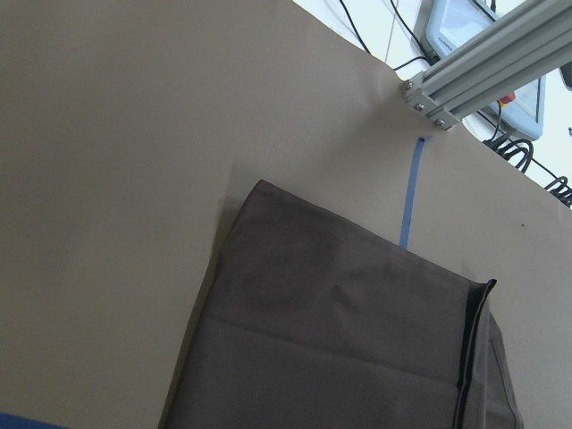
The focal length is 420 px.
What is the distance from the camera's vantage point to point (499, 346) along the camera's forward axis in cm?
43.3

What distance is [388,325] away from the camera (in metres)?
0.365

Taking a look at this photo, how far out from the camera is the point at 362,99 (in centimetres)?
42.8

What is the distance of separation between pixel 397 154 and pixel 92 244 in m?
0.305

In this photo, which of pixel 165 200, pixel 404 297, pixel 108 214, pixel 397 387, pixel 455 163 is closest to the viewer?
pixel 108 214

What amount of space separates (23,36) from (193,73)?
0.381 ft

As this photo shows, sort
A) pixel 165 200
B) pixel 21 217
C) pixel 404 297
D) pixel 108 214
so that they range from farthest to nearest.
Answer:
1. pixel 404 297
2. pixel 165 200
3. pixel 108 214
4. pixel 21 217

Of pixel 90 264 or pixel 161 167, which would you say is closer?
pixel 90 264

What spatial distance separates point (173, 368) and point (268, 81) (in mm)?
248

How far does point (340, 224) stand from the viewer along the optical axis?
0.367 m

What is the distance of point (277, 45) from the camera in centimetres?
38.8

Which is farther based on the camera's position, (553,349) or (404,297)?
(553,349)

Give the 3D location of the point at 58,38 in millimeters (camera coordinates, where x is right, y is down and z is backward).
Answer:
(-157, -123, -285)

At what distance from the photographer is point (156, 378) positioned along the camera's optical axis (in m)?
0.260

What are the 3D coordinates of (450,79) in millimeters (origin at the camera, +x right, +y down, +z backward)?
(165, -137, -416)

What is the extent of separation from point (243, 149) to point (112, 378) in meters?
0.190

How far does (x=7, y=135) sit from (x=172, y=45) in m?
0.141

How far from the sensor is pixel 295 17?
410mm

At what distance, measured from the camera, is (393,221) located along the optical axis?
0.405m

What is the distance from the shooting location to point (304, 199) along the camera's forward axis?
0.356m

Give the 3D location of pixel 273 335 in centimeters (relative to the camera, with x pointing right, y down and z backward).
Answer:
(-1.0, 8.7, -30.5)

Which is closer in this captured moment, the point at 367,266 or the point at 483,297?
the point at 367,266

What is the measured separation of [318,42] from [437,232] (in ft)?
0.753
